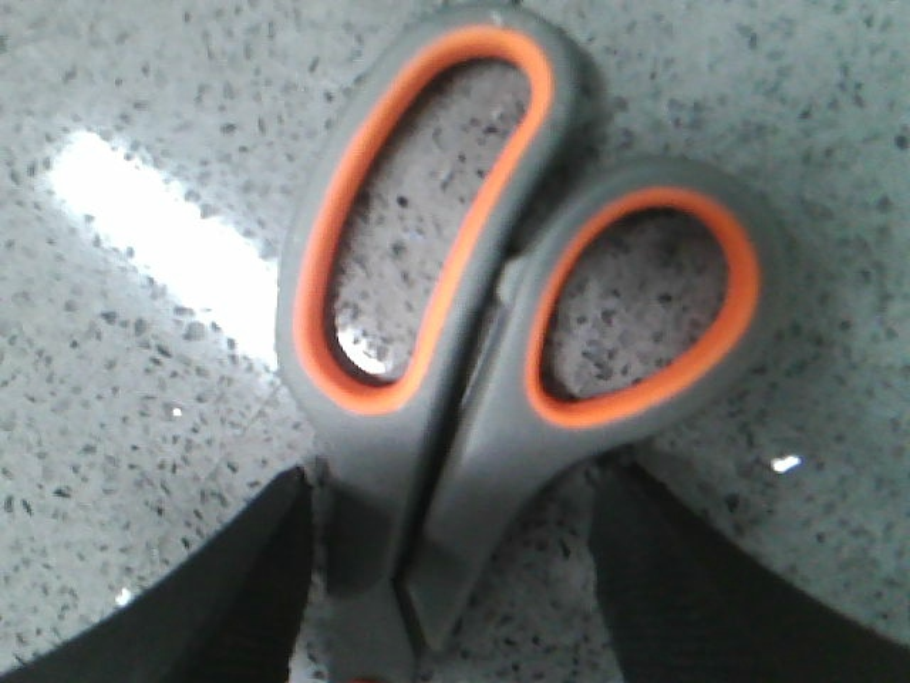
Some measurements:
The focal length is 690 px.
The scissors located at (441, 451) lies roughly 0.4 in from the fingertips.
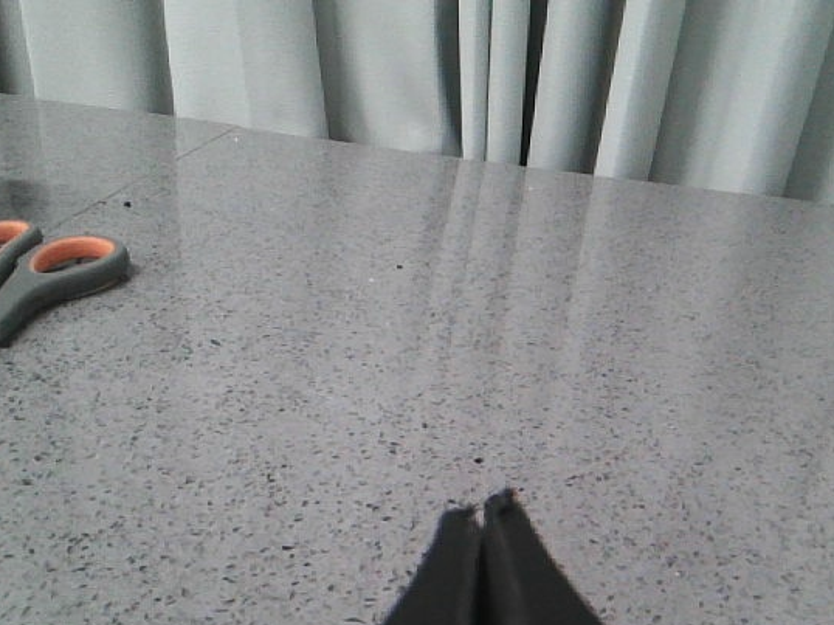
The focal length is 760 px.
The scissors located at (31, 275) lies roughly 11.5 in from the fingertips.
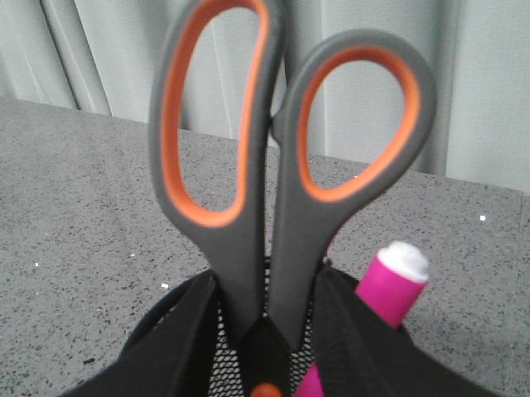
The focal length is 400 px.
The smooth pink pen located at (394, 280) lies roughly 1.4 in from the fingertips.
